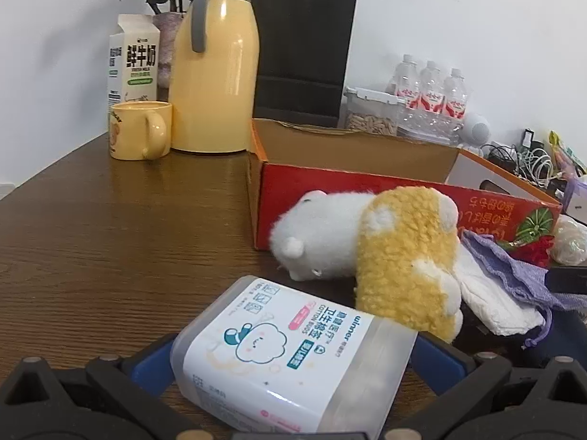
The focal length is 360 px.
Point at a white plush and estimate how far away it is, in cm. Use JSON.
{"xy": [314, 240], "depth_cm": 21.4}
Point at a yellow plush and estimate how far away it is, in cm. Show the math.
Location: (406, 233)
Edges: (356, 263), (453, 264)
Size in pixels = sqrt((453 - 356)^2 + (264 - 263)^2) = 97 px
Actual size: about 5.2 cm
Depth = focal length * actual size / size in pixels = 360 * 5.2 / 97 = 19.3 cm
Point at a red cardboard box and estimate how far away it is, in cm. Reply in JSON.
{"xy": [425, 162], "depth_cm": 51.1}
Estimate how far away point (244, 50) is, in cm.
47.6
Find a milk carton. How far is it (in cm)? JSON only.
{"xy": [134, 47], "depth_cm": 48.8}
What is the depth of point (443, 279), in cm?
15.8
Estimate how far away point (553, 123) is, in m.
0.81
